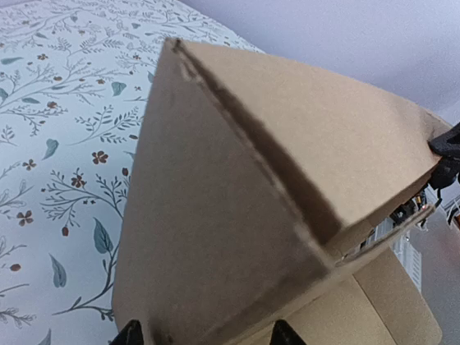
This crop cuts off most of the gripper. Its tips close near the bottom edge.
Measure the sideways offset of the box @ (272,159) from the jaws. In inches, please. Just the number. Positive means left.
-0.4
